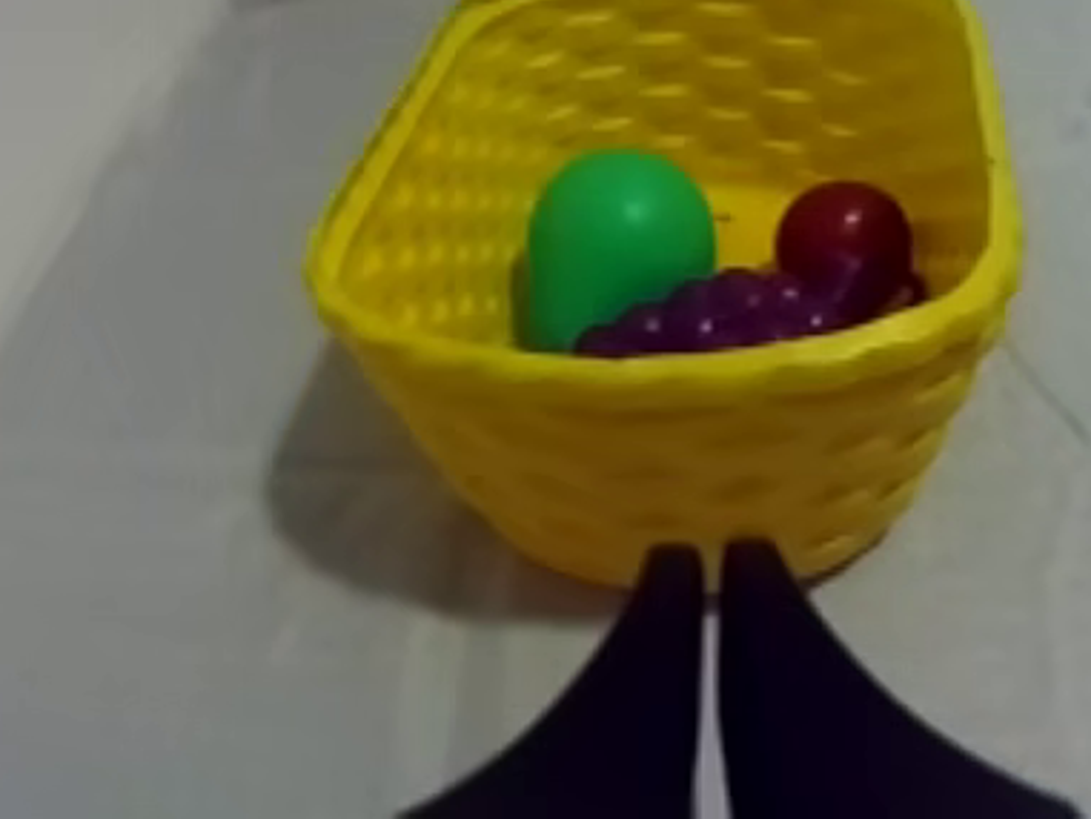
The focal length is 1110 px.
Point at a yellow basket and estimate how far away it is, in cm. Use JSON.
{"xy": [768, 61], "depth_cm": 43.9}
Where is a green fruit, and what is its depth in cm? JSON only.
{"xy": [619, 244], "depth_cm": 38.2}
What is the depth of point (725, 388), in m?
0.248
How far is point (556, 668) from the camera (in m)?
0.314
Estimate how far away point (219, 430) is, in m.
0.412
